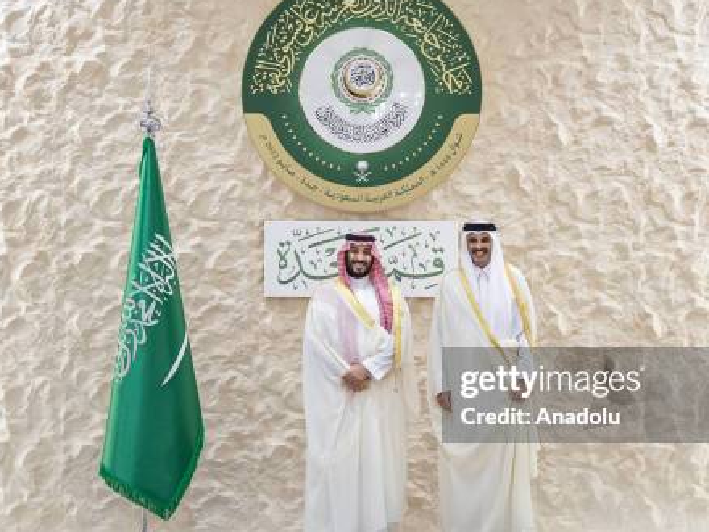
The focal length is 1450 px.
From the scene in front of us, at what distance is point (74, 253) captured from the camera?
6276 mm

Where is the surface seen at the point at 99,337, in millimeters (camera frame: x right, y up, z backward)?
(-1109, -311, -6270)

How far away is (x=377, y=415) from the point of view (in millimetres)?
5645

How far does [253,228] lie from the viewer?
6274 millimetres

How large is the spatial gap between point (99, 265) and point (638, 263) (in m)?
2.34

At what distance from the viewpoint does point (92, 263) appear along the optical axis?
20.6 feet

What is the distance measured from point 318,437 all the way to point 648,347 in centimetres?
157

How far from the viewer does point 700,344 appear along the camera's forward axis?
623 cm

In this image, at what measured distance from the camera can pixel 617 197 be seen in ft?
20.5

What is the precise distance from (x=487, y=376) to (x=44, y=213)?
207 cm

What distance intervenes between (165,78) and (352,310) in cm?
142

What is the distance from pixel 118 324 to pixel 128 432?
26.5 inches

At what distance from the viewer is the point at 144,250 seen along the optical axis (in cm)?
586

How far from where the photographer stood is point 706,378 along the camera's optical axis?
6.24 meters

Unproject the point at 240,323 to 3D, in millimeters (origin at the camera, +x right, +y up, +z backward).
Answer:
(-492, -248, -6264)

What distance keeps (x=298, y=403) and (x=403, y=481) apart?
2.49 ft

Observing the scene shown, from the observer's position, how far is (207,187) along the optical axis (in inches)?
248

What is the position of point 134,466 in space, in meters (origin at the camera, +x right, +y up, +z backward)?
(-0.88, -0.80, -5.75)
